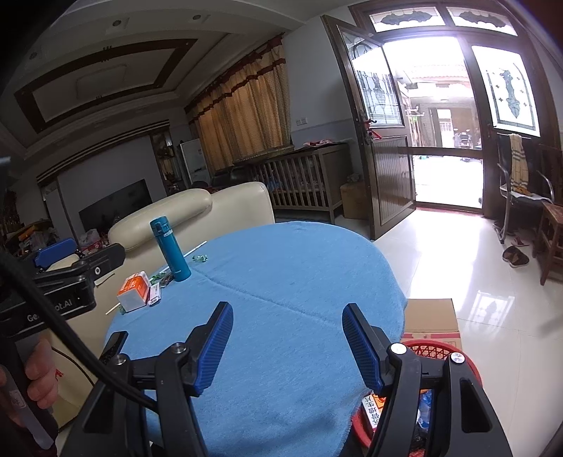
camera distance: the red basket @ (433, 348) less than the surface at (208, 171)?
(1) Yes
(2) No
(1)
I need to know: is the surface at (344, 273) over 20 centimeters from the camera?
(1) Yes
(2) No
(1)
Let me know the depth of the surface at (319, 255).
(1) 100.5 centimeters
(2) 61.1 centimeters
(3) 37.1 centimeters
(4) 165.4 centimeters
(2)
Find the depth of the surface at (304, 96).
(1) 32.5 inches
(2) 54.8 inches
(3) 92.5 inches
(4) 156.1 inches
(3)
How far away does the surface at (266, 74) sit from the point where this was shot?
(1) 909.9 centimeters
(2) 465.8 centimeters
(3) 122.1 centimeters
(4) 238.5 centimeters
(4)
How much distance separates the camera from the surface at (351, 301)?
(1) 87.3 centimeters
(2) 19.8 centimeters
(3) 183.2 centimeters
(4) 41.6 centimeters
(4)
